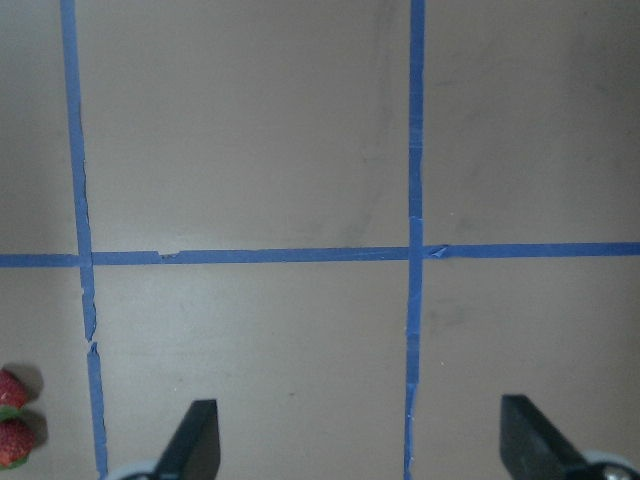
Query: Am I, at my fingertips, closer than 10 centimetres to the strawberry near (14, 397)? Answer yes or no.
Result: No.
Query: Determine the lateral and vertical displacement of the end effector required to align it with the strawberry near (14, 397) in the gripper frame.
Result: 23.8 centimetres left, then 7.4 centimetres down.
